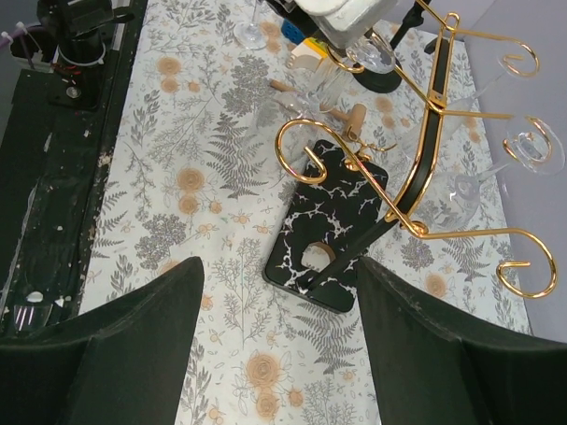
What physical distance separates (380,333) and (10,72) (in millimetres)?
656

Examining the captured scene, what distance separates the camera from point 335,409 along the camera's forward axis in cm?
48.3

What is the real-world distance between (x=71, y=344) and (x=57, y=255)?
478 millimetres

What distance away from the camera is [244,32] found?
0.690m

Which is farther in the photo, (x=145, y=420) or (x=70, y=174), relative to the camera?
(x=70, y=174)

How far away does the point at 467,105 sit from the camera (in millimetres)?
765

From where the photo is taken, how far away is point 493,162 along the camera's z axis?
75.1cm

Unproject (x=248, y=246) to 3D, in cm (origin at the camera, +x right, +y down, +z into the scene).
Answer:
(-5.2, 4.9, 53.7)

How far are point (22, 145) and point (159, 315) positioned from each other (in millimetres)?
536

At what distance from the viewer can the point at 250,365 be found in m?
0.475

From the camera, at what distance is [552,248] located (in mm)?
624

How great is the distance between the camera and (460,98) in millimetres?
797

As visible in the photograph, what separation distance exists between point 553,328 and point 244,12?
2.609ft

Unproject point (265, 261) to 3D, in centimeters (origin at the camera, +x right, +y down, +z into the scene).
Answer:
(-2.6, 7.1, 53.6)

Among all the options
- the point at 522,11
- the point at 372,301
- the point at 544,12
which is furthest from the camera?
the point at 522,11

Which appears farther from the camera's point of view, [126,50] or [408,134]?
[408,134]

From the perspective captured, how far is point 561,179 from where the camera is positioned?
622 mm

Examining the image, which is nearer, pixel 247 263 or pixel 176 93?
pixel 247 263

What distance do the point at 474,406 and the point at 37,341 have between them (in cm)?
7.8

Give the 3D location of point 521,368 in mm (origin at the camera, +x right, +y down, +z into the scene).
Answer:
(31, 20, 47)

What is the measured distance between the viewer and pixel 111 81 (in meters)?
0.582

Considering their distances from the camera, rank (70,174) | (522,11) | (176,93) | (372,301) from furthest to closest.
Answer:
(522,11)
(176,93)
(70,174)
(372,301)

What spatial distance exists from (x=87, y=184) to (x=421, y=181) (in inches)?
17.41
